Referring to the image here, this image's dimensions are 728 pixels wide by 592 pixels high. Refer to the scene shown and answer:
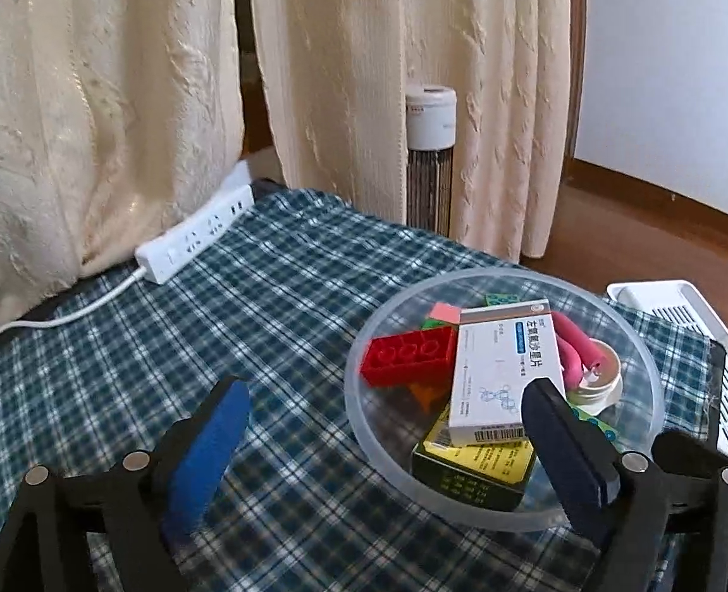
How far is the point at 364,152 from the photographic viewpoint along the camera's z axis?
22.87 inches

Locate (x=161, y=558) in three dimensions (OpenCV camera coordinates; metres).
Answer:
(-0.036, 0.047, 0.050)

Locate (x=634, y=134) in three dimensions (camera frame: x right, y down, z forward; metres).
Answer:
(1.680, -0.987, 1.844)

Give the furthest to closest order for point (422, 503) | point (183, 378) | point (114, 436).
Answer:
point (183, 378), point (114, 436), point (422, 503)

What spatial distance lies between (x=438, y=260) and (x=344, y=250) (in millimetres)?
104

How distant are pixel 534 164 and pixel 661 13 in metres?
1.57

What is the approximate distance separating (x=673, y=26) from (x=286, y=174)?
242.4cm

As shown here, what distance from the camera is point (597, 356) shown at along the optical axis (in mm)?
225

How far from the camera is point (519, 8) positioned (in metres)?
0.83

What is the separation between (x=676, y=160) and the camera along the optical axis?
1722 mm

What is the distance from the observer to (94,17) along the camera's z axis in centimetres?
28.3

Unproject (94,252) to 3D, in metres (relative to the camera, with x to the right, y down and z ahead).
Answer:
(-0.341, -0.049, 0.404)

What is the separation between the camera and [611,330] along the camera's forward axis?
27.1cm

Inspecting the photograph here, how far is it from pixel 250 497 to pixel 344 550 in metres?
0.07

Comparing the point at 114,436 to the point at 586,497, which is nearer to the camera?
the point at 586,497

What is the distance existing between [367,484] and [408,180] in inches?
22.26

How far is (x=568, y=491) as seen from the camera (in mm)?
77

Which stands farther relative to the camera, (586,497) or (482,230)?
(482,230)

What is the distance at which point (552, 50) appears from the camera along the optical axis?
995 millimetres

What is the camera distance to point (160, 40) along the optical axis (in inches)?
11.92

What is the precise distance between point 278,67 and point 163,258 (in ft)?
1.07

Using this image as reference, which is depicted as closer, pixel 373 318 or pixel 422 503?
pixel 422 503

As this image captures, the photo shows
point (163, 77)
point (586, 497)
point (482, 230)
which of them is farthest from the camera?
point (482, 230)
